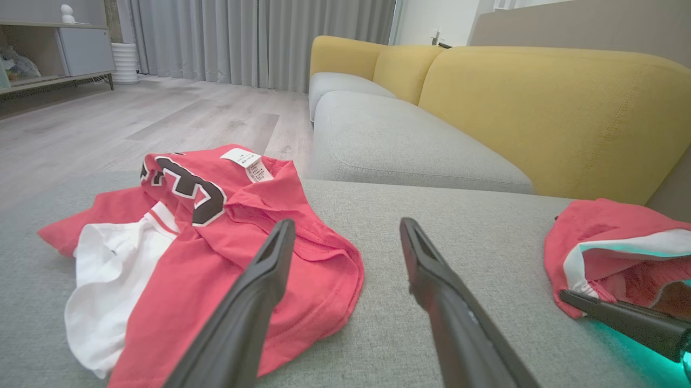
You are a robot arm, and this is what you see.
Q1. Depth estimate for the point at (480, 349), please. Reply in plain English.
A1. Seen from the camera, the point at (480, 349) lies at a depth of 5.6 centimeters.

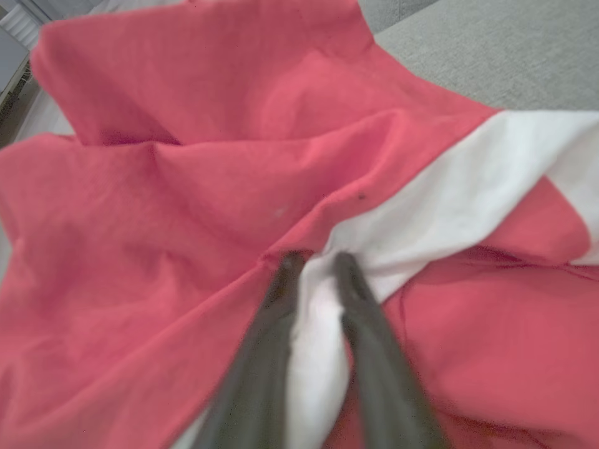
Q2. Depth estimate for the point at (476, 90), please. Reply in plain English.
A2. Seen from the camera, the point at (476, 90) lies at a depth of 14.4 centimeters.

